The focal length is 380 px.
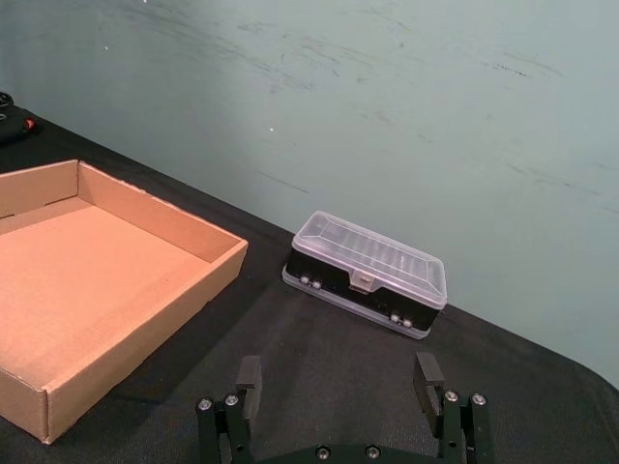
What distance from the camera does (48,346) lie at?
236 millimetres

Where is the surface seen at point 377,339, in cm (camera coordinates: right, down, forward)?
(6.3, 9.8, 34.7)

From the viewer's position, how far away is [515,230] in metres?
0.638

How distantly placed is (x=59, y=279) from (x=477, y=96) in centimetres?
59.8

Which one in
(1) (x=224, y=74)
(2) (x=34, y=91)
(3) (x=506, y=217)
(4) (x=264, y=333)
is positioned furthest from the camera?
(2) (x=34, y=91)

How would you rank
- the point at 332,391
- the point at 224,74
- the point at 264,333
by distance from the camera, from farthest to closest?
the point at 224,74 > the point at 264,333 > the point at 332,391

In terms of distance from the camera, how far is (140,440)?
20.6 centimetres

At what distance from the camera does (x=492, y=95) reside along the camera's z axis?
582 mm

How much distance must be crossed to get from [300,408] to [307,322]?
89mm

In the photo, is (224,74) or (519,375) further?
(224,74)

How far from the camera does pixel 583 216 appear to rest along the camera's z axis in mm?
595

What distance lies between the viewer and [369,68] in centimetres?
62.8

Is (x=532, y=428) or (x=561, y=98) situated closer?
(x=532, y=428)

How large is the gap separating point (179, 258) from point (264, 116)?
0.436m

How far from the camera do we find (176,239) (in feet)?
1.223

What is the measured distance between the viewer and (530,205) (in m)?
0.617

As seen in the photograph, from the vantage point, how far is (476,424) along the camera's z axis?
124mm

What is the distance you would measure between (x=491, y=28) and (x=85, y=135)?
33.75 inches

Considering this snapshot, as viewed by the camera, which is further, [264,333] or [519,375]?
[519,375]

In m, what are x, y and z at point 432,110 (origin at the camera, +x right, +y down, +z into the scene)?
(0.202, -0.199, 0.618)

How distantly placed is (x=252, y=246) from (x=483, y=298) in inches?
19.13

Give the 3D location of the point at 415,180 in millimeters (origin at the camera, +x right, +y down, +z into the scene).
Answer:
(186, -92, 666)

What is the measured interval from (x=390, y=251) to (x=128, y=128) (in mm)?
695
